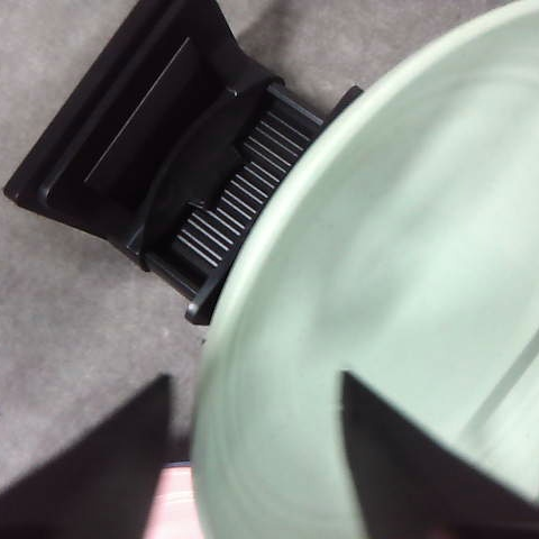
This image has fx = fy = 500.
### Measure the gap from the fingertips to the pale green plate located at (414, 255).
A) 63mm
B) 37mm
A)

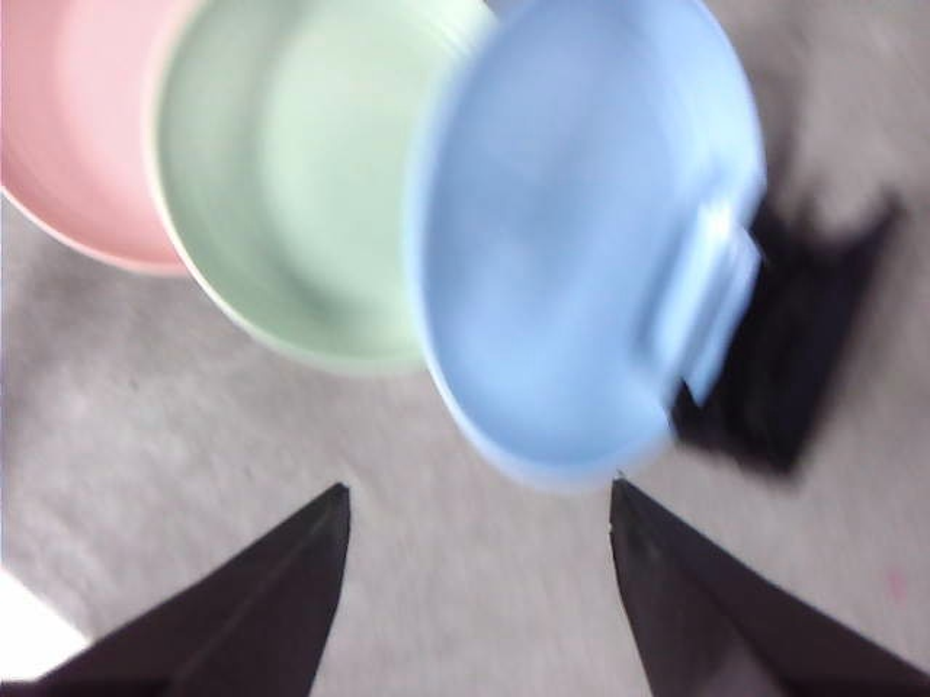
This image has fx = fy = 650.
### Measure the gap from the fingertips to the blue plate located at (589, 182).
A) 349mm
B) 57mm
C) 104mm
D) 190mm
D)

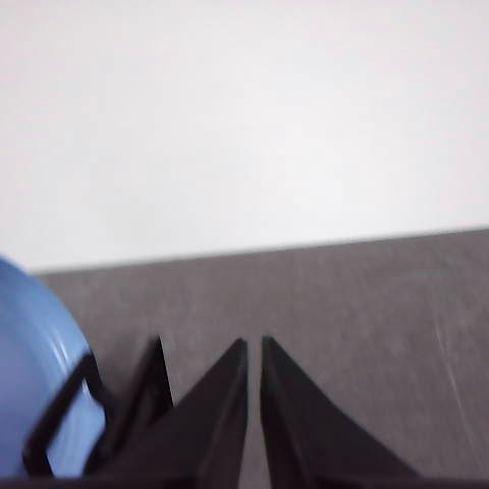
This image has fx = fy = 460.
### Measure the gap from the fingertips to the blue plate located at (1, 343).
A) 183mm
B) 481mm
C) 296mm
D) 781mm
C)

